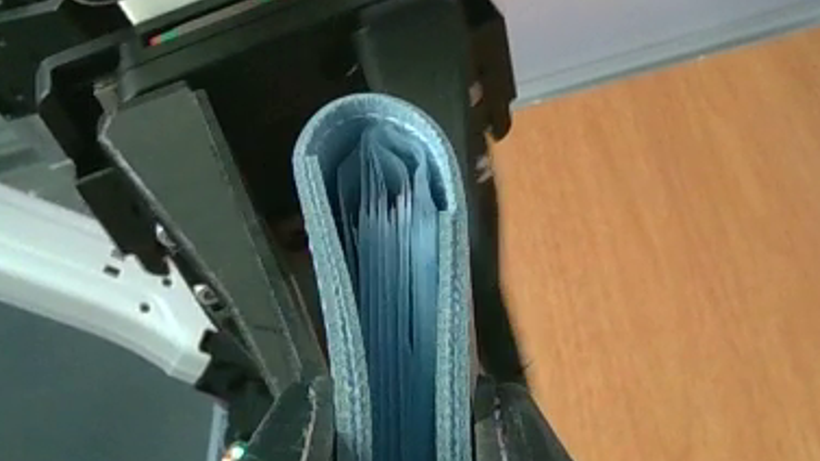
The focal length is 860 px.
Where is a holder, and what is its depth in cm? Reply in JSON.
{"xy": [401, 264], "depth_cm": 9.8}
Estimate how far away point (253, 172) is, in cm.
19.0
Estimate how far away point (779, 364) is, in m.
0.506
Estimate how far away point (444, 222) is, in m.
0.097
